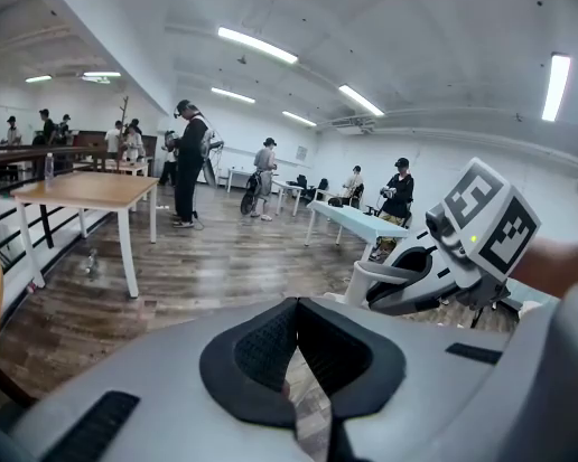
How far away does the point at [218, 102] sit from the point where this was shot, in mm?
4435 mm
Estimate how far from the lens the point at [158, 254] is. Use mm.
1572 mm
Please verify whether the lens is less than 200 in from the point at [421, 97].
Yes
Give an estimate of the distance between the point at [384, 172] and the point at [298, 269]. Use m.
3.692 m
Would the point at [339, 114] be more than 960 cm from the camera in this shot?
No
